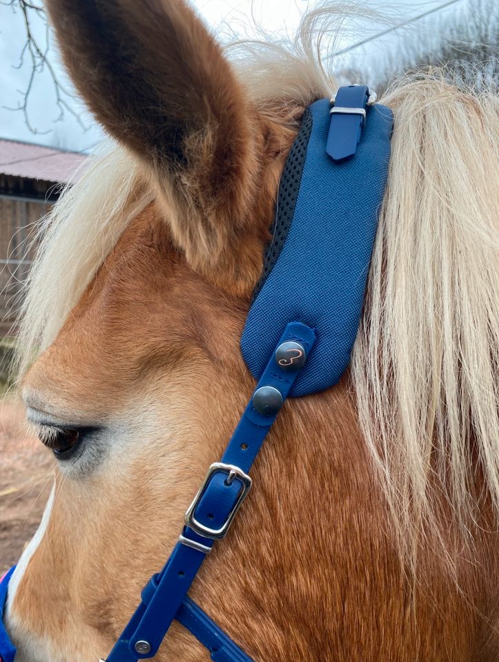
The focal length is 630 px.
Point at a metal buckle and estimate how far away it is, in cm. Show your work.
Location: (235, 509)
Opposite edges: (199, 534), (237, 467)
Apparent size = √((237 − 199)² + (534 − 467)²) = 77 px
Physical size ≈ 4.0 cm
Depth = focal length × physical size ÷ apparent size = 630 × 4.0 ÷ 77 = 32.7 cm
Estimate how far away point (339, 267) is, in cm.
33.2
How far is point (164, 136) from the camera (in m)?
0.327
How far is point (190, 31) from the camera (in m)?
0.292
